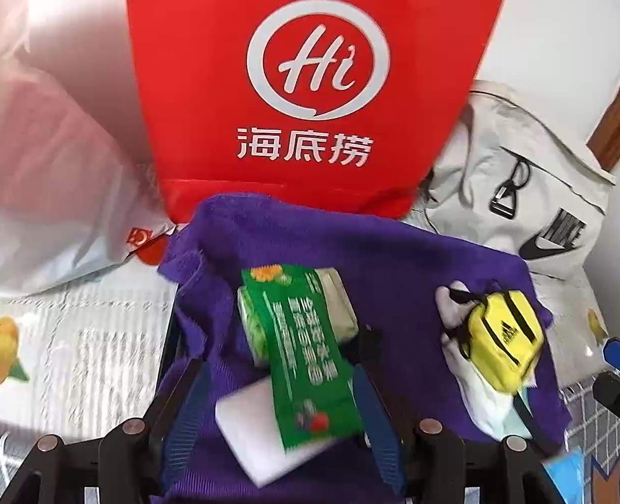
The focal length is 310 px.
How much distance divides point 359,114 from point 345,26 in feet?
0.211

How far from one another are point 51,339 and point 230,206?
0.184 m

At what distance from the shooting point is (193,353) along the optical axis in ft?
0.556

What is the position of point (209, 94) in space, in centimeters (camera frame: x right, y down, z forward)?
(-6.1, -10.2, 17.0)

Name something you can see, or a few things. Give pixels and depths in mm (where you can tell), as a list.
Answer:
- pale Nike bag [513, 200]: 259 mm
- small yellow bag [503, 340]: 211 mm
- purple towel [312, 240]: 256 mm
- white plastic bag [11, 139]
- green packet [302, 356]: 171 mm
- red paper bag [312, 74]: 168 mm

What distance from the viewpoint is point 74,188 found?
0.159 m

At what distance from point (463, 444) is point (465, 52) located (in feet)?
0.713

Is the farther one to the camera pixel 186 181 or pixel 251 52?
pixel 186 181

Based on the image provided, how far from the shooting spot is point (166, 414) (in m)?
0.071

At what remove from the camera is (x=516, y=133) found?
0.235 meters

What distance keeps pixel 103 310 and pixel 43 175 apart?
0.118 metres

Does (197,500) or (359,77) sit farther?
(359,77)

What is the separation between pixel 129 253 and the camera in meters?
0.234

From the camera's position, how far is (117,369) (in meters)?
0.178

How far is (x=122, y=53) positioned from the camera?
187 mm

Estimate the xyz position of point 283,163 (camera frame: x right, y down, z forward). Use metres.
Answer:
(-0.019, -0.067, 0.224)

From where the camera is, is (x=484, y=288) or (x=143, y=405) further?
(x=484, y=288)

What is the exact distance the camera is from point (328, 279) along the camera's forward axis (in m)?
0.220
